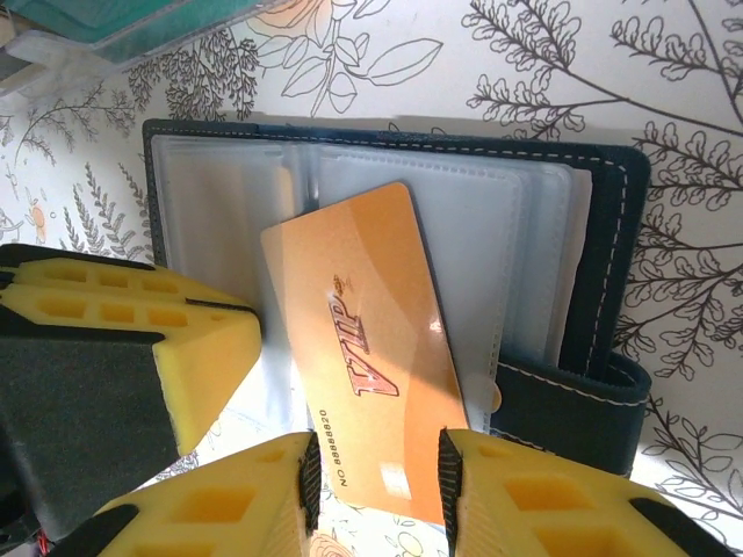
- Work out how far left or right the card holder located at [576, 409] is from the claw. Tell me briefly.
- Approximately 1.5 in right.
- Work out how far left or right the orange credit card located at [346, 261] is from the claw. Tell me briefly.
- Approximately 0.3 in left.
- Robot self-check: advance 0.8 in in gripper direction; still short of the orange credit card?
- Yep.
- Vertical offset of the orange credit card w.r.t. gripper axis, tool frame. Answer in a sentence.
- The orange credit card is 1.1 in up.
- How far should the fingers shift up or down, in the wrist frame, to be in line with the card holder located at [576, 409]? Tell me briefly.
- 0.5 in up in the tool frame.
